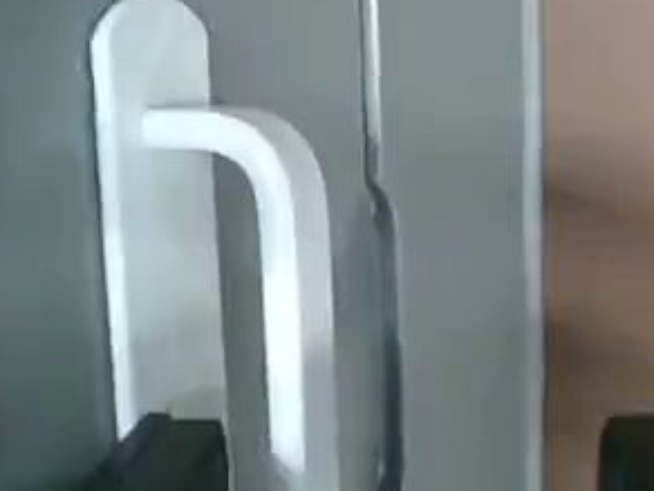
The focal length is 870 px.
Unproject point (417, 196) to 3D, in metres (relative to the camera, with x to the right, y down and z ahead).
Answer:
(0.030, -0.016, 0.282)

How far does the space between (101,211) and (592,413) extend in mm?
309

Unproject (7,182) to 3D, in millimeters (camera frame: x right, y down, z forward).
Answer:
(-48, -10, 143)

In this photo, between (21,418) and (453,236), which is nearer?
(21,418)

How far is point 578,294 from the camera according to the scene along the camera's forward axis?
1.305 ft

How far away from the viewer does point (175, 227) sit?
168 mm

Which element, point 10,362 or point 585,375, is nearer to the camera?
point 10,362

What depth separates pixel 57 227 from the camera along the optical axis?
0.498 feet

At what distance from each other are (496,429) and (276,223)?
24.6cm

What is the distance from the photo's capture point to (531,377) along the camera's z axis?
0.407 metres

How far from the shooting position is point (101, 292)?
16.2 cm

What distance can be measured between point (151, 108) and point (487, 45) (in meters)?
0.199

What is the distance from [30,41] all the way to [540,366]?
31.7 centimetres

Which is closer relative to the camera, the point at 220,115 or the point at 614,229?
the point at 220,115

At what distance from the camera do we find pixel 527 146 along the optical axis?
381 mm

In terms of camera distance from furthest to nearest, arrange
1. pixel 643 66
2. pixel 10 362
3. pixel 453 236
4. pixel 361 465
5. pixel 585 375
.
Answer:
1. pixel 585 375
2. pixel 643 66
3. pixel 453 236
4. pixel 361 465
5. pixel 10 362

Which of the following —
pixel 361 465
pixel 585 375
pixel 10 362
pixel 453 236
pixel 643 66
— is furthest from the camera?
pixel 585 375

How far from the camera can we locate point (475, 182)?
1.079ft

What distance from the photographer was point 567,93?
1.247 ft

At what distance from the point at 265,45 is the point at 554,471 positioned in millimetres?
301

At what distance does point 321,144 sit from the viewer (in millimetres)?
225

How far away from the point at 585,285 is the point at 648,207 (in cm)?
4.8

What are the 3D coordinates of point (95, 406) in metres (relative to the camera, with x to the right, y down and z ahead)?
(-0.039, 0.027, 0.162)
